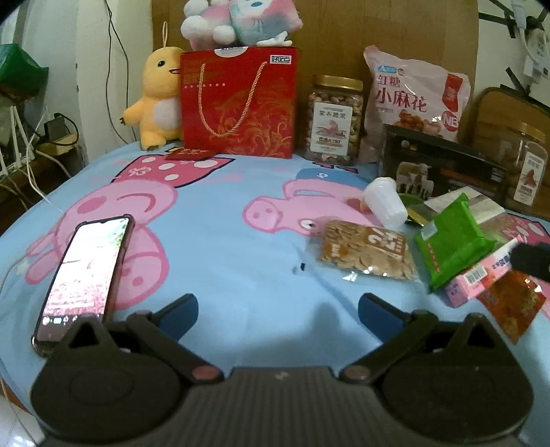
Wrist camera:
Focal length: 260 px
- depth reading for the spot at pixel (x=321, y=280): 19 cm
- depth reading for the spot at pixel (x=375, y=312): 12 cm
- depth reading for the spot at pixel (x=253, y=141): 43 cm
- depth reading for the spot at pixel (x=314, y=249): 22 cm
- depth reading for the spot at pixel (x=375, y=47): 37 cm
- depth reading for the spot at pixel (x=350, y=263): 20 cm
